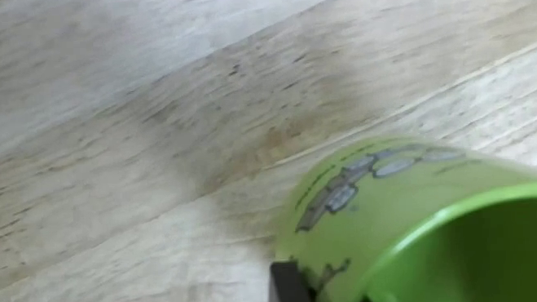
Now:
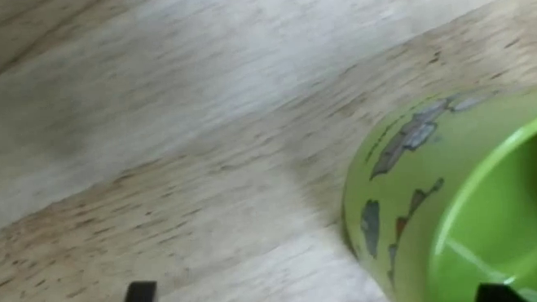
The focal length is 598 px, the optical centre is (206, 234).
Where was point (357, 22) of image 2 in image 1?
[164, 37]
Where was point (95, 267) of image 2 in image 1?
out of view
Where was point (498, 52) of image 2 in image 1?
[288, 66]
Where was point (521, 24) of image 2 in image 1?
[307, 41]
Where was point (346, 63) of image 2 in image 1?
[157, 74]
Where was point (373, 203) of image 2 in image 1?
moved
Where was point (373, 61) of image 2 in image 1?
[181, 72]
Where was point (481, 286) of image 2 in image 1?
on the gripper
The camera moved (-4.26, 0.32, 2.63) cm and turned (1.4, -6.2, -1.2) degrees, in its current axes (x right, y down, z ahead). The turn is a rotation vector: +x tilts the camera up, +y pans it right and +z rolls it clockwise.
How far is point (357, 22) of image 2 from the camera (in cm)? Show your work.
Match in image 1: (164, 37)
Lens distortion: small
With the camera's turn undone = (164, 37) rotated by (-1.4, 6.2, 1.2) degrees = (233, 53)
Shift in x = 233 − 357 = -124 px
Pixels from centre = 233 − 206 = 27 px
Depth = (focal length × move right − pixels from centre × move ahead) ÷ shift = (598 × (-4.26) − 27 × 2.63) ÷ (-124) = (-2547.48 − 71.01) ÷ (-124) = -2618.49 ÷ (-124) = 21.1 cm
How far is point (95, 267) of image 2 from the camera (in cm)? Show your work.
Match in image 1: out of view, so can't triangulate
Depth ≈ 23.6 cm
